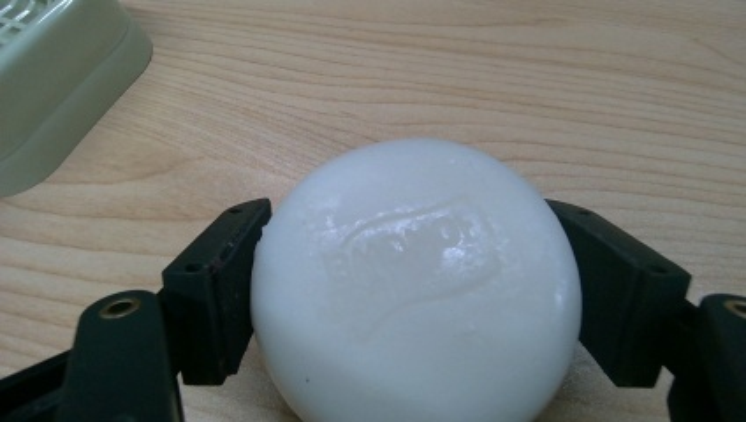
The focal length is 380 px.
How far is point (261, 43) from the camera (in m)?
0.154
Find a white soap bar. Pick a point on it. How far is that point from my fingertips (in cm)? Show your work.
Where the fingertips would meet: pixel (402, 240), depth: about 11.2 cm
White soap bar: pixel (416, 287), depth: about 6.9 cm
Forward = object depth - fingertip depth = 6.9 - 11.2 = -4.3 cm
Right of the fingertips: about -0.1 cm
Down from the fingertips: about 0.5 cm
Total distance = sqrt(forward^2 + right^2 + down^2) = sqrt((-4.3)^2 + (-0.1)^2 + 0.5^2) = 4.3 cm
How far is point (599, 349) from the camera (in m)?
0.076
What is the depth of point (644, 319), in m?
0.067
